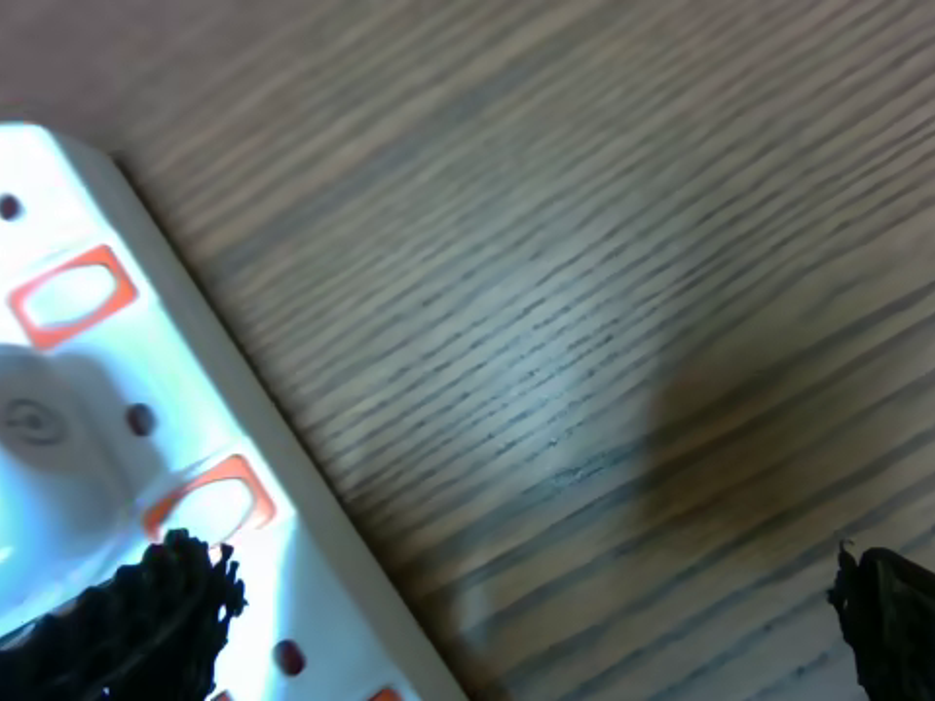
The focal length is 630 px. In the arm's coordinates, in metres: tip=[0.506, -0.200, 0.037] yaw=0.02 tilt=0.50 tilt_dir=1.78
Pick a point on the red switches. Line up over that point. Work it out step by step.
Red switches: pixel (73, 295)
Where the gripper would land: (567, 521)
Gap right in the picture: about -0.101 m
Gap up in the picture: about 0.048 m
Picture right, in the arm's axes = (cos(yaw), sin(yaw)) = (cos(0.02), sin(0.02)) = (1.000, 0.020)
Picture up, in the arm's axes = (-sin(yaw), cos(yaw)) = (-0.020, 1.000)
Move = gap right * picture right + gap up * picture up = -0.101 * (1.000, 0.020) + 0.048 * (-0.020, 1.000) = (-0.102, 0.046) m
Goal = tip + move = (0.506, -0.200) + (-0.102, 0.046) = (0.404, -0.154) m
Length of the move = sqrt((-0.102)^2 + 0.046^2) = 0.112 m
Lined up before the move (within 0.02 m)? 0.112 >= 0.02, so no
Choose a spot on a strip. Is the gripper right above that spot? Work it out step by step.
Strip: pixel (47, 421)
Where the gripper would land: (567, 521)
Gap right in the picture: about -0.085 m
Gap up in the picture: about 0.023 m
Picture right, in the arm's axes = (cos(yaw), sin(yaw)) = (cos(0.02), sin(0.02)) = (1.000, 0.020)
Picture up, in the arm's axes = (-sin(yaw), cos(yaw)) = (-0.020, 1.000)
Move = gap right * picture right + gap up * picture up = -0.085 * (1.000, 0.020) + 0.023 * (-0.020, 1.000) = (-0.085, 0.021) m
Goal = tip + move = (0.506, -0.200) + (-0.085, 0.021) = (0.421, -0.179) m
Length of the move = sqrt((-0.085)^2 + 0.021^2) = 0.088 m
Lined up (within 0.02 m)? 0.088 >= 0.02, so no
